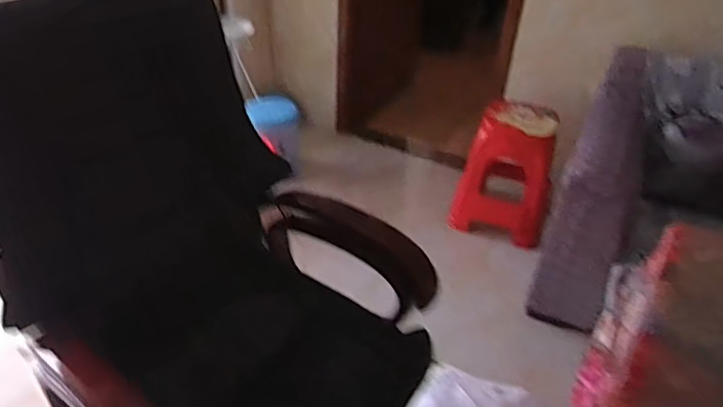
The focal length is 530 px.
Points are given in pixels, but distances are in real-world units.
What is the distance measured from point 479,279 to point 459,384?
60.9 cm

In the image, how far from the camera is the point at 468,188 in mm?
2373

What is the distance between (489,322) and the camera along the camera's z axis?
2.058m

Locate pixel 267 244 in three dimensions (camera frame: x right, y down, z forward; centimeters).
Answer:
(-25.2, 11.1, 140.7)

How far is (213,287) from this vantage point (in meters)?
1.323

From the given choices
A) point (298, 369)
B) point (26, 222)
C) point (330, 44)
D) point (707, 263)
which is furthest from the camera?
point (330, 44)

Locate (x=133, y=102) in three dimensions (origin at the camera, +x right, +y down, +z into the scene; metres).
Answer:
(-0.491, -0.214, 1.142)

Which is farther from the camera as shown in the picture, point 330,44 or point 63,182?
point 330,44

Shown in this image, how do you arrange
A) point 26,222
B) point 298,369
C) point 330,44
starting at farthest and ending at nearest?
point 330,44
point 298,369
point 26,222

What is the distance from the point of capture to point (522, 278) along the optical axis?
6.442 ft

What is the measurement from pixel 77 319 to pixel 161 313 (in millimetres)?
193

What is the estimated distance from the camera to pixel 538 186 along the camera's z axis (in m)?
2.100

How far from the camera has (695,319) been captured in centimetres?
115.0

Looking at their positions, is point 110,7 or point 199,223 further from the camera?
point 199,223

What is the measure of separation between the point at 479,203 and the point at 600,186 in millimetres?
716

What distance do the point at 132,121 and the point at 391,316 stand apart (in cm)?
72.9

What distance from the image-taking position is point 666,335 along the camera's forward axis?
39.25 inches

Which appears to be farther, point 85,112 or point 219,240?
point 219,240

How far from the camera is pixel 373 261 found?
1197mm

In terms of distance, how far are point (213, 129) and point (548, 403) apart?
5.037 ft

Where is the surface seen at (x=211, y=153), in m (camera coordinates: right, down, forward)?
(-0.365, -0.119, 1.286)

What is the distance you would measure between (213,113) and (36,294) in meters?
0.541

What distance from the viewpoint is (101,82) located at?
1.082 metres
